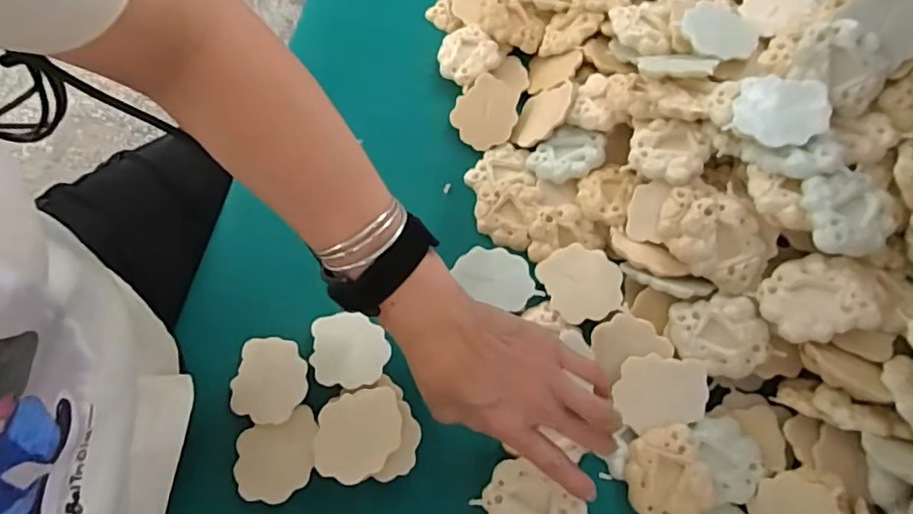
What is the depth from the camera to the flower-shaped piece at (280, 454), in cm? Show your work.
Opposite edges: (308, 407), (243, 499)
True size across the line of sight ~ 8.1 cm
Size in pixels = sqrt((308 - 243)**2 + (499 - 407)**2) = 113 px
Focal length ~ 570 px
Depth = focal length * true size / size in pixels = 570 * 8.1 / 113 = 40.9 cm
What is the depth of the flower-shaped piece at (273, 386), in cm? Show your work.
Opposite edges: (269, 337), (269, 424)
True size across the line of sight ~ 6.5 cm
Size in pixels = 424 - 337 = 87 px
Depth = focal length * true size / size in pixels = 570 * 6.5 / 87 = 42.6 cm
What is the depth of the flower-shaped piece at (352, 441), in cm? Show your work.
Opposite edges: (358, 390), (357, 483)
True size across the line of sight ~ 6.5 cm
Size in pixels = sqrt((358 - 357)**2 + (483 - 390)**2) = 93 px
Depth = focal length * true size / size in pixels = 570 * 6.5 / 93 = 39.8 cm
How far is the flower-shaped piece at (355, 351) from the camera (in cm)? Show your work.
Opposite edges: (309, 356), (390, 356)
True size across the line of sight ~ 6.2 cm
Size in pixels = 390 - 309 = 81 px
Depth = focal length * true size / size in pixels = 570 * 6.2 / 81 = 43.6 cm
